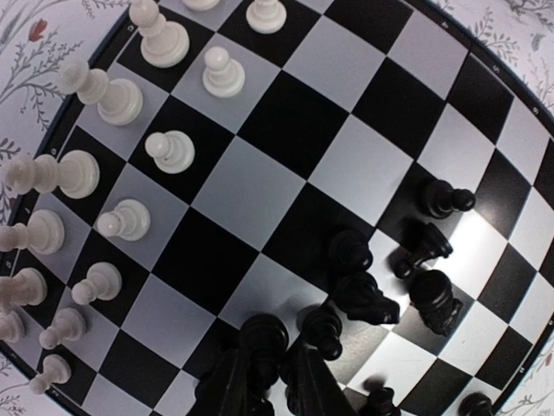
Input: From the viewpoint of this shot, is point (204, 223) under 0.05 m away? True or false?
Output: false
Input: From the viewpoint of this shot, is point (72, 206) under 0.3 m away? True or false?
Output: true
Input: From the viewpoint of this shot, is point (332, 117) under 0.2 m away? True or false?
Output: true
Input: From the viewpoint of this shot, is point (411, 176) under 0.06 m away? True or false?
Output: false
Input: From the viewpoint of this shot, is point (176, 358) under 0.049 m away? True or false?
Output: false
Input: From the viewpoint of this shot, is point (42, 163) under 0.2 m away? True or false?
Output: true
